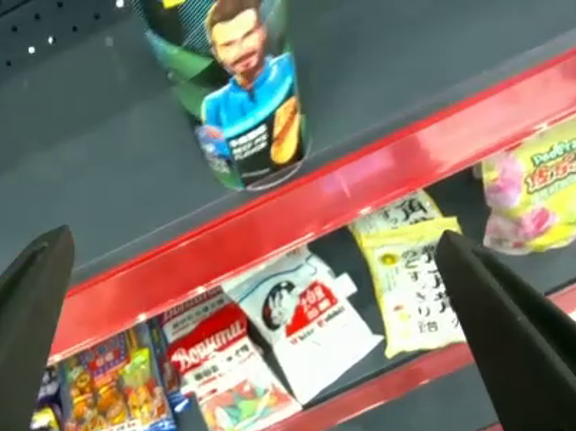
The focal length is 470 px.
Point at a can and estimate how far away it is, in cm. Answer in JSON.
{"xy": [215, 37], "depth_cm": 20.1}
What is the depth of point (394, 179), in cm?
28.3
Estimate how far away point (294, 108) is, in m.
0.248
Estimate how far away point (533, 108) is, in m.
0.275
